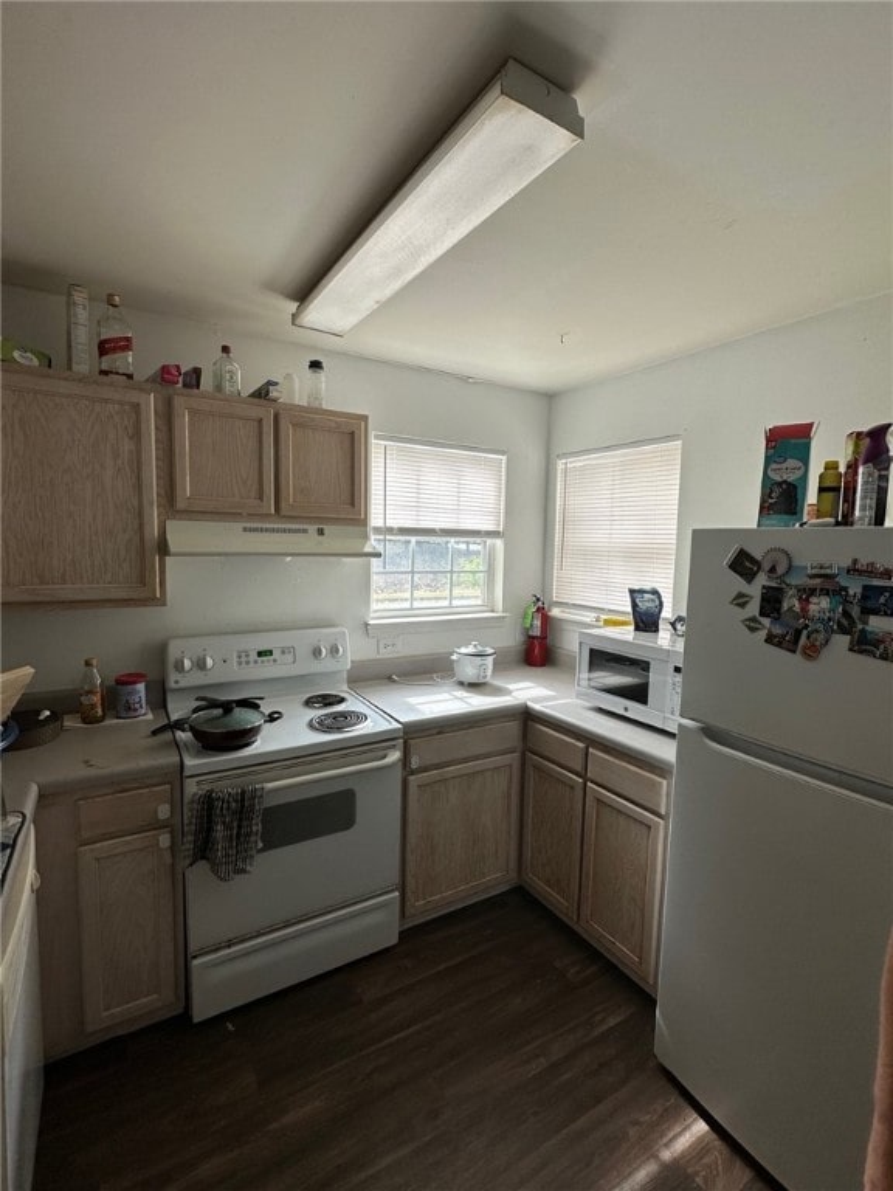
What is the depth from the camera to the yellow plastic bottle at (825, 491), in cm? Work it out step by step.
Edges: (832, 460), (823, 522)
True size parallel to the image plane ≈ 15.2 cm
Apparent size = √((832 - 823)² + (522 - 460)²) = 63 px
Focal length ≈ 540 px
Depth = focal length × true size / apparent size = 540 × 15.2 / 63 = 130.3 cm
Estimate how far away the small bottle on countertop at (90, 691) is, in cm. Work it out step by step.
Edges: (92, 657), (92, 724)
True size parallel to the image plane ≈ 24.3 cm
Apparent size = 724 - 657 = 67 px
Depth = focal length × true size / apparent size = 540 × 24.3 / 67 = 195.9 cm
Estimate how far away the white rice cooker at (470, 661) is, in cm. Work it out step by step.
Edges: (450, 658), (494, 658)
True size parallel to the image plane ≈ 21.2 cm
Apparent size = 494 - 450 = 44 px
Depth = focal length × true size / apparent size = 540 × 21.2 / 44 = 260.2 cm
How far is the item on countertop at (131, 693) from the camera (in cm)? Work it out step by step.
Edges: (131, 672), (131, 719)
True size parallel to the image plane ≈ 17.7 cm
Apparent size = 719 - 672 = 47 px
Depth = focal length × true size / apparent size = 540 × 17.7 / 47 = 203.4 cm
